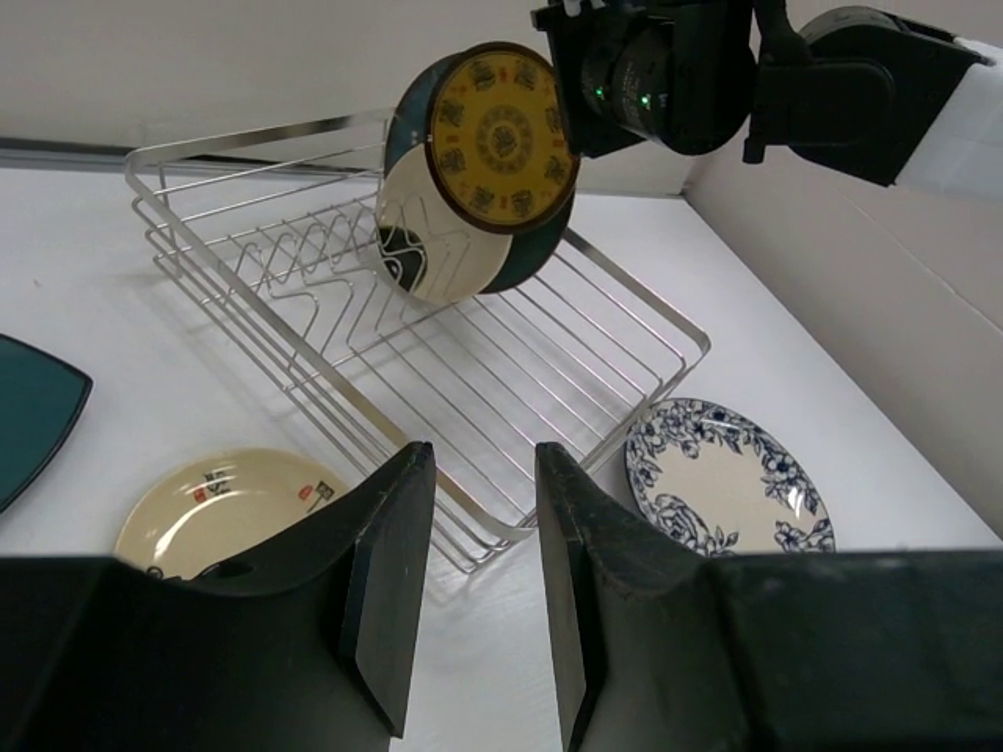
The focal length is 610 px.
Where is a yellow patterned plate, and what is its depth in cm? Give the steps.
Position in the image: (503, 168)
Endpoints: (470, 50), (524, 230)
Span in pixels = √((524 - 470)² + (230 - 50)²) = 188 px
True span ≈ 14.8 cm
Depth = focal length × true span / span in pixels = 610 × 14.8 / 188 = 48.0 cm
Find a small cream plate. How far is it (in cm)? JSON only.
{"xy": [464, 257], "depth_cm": 57.2}
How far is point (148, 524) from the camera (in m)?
0.381
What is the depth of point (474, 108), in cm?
50.7
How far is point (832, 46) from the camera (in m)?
0.254
